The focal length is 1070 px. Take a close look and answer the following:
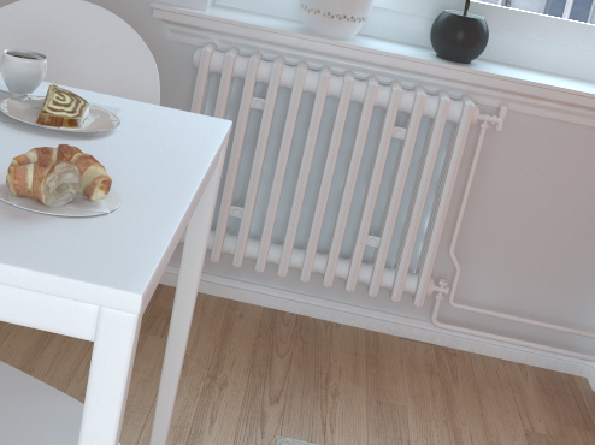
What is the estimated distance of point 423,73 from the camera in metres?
2.86

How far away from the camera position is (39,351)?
256 cm

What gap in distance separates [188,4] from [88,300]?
189cm

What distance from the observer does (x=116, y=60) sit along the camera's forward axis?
2.23 meters

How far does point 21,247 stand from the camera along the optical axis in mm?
1150

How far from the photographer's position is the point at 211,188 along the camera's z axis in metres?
1.89

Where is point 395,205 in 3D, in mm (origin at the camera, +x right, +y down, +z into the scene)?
(260, -48, 2871)

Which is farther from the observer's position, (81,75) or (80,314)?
(81,75)

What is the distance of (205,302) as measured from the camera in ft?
10.0

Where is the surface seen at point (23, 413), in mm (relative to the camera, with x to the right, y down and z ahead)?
(-369, 257, 1430)

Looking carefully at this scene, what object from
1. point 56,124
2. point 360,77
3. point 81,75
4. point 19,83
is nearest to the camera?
point 56,124

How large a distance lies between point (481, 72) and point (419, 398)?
861 millimetres

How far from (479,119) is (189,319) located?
1.20 metres

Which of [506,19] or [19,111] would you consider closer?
[19,111]

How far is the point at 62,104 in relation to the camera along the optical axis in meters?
1.66

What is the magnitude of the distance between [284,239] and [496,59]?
80cm

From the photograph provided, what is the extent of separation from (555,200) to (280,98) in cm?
81

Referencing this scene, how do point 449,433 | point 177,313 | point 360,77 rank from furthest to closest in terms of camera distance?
1. point 360,77
2. point 449,433
3. point 177,313

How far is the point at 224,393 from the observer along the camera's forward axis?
257 centimetres

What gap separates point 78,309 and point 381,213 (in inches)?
77.3

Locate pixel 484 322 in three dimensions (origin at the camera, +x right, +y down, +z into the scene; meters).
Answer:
(0.53, 0.29, 3.11)

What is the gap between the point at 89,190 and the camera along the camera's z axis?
132 cm

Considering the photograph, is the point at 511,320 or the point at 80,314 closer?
the point at 80,314
